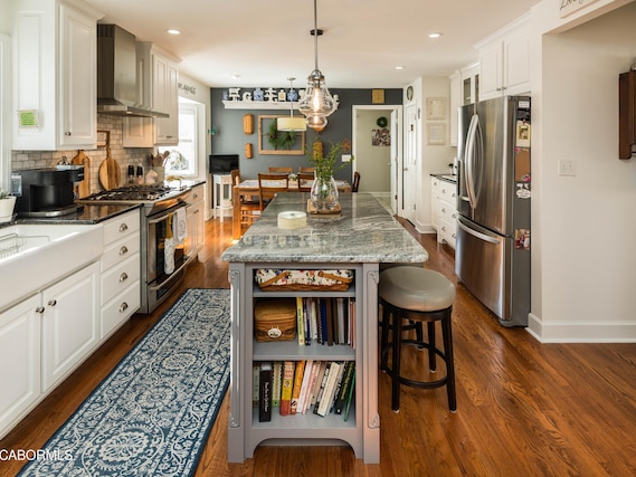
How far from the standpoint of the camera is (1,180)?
297cm

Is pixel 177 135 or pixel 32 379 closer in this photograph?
pixel 32 379

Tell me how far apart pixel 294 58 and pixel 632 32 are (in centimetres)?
348

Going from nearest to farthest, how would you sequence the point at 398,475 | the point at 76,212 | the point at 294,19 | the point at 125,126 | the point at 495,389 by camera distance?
the point at 398,475
the point at 495,389
the point at 76,212
the point at 294,19
the point at 125,126

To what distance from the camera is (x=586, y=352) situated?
10.3 ft

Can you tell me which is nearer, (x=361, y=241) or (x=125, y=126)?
(x=361, y=241)

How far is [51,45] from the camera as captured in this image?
3.03 metres

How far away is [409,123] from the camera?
8022 millimetres

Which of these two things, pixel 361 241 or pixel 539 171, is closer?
pixel 361 241

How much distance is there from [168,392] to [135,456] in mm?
563

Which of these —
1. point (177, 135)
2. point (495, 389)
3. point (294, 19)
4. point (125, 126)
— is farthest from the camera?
point (177, 135)

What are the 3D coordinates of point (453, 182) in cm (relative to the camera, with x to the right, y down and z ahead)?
(166, -69, 584)

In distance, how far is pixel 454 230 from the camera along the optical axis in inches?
232

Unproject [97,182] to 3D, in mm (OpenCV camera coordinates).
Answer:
(-2032, -516, 4281)

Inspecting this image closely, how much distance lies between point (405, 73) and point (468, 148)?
3264 mm

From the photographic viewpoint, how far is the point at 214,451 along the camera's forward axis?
202cm

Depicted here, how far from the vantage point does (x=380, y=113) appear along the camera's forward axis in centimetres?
1084

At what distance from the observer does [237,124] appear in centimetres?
845

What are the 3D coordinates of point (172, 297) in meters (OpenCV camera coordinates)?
(-1.32, 0.54, 4.24)

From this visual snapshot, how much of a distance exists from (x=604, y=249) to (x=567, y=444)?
5.60 ft

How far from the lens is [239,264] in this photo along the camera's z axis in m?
1.91

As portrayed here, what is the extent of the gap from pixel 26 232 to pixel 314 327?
6.23 ft

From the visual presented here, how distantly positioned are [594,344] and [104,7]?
4.32m
